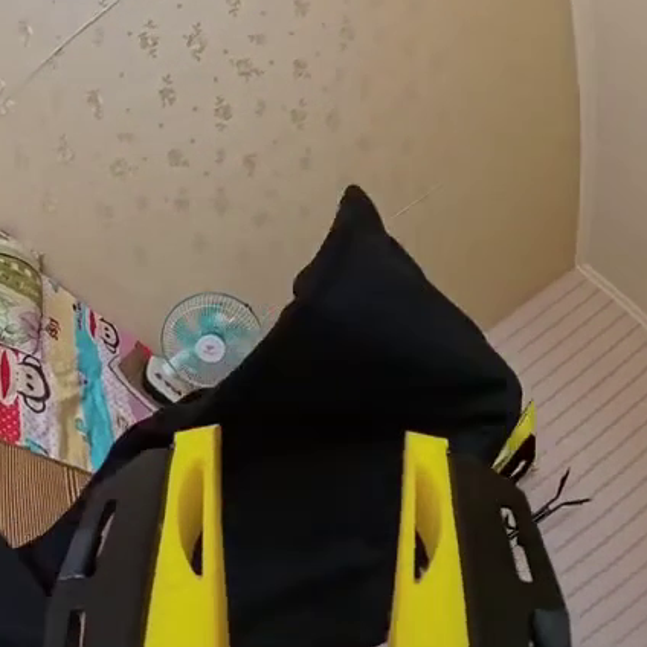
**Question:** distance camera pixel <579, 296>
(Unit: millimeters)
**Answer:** 3126

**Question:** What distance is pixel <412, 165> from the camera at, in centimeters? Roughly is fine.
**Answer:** 211

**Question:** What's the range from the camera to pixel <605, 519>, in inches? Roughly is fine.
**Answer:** 85

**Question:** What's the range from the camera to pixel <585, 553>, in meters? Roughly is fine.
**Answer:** 2.10

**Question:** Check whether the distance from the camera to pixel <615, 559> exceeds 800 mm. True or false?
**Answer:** True.

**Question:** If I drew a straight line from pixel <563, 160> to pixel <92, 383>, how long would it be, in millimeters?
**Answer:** 2918

